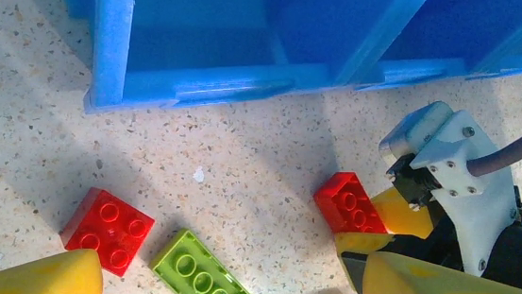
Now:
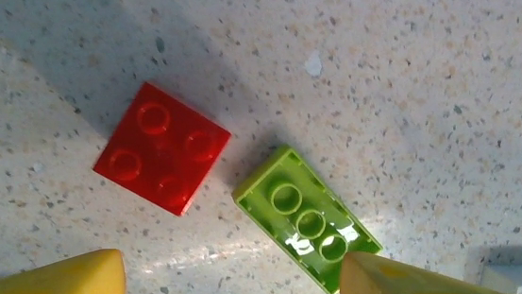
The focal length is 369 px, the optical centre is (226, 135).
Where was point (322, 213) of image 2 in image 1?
[210, 274]
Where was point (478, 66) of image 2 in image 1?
[295, 173]
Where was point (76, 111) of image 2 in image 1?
[35, 211]
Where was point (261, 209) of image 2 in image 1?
[169, 274]
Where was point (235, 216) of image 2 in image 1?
[149, 283]
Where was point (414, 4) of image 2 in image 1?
[255, 137]
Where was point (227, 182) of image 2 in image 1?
[144, 258]
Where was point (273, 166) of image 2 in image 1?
[176, 243]
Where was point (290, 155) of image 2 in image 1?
[187, 235]
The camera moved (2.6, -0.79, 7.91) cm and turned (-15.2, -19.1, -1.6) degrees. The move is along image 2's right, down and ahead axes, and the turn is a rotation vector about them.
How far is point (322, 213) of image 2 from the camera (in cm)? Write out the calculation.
In image 1: (210, 274)
Lens distortion: small
Corrected for the turn = (210, 274) rotated by (15.2, 19.1, 1.6) degrees = (331, 174)
Parallax in y = 174 - 213 = -39 px
Pixels from centre = 174 - 135 = 39 px
Depth = (focal length × move down - pixels from centre × move ahead) / parallax = (369 × (-0.79) - 39 × 7.91) / (-39) = (-291.51 - 308.49) / (-39) = -600 / (-39) = 15.4 cm
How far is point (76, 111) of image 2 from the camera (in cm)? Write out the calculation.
In image 1: (35, 211)
Lens distortion: small
Corrected for the turn = (35, 211) rotated by (15.2, 19.1, 1.6) degrees = (174, 105)
Parallax in x = 174 - 76 = 98 px
Pixels from centre = 174 - 226 = -52 px
Depth = (focal length × move right - pixels from centre × move ahead) / parallax = (369 × 2.6 - (-52) × 7.91) / 98 = (959.4 - (-411.32)) / 98 = 1370.72 / 98 = 14.0 cm
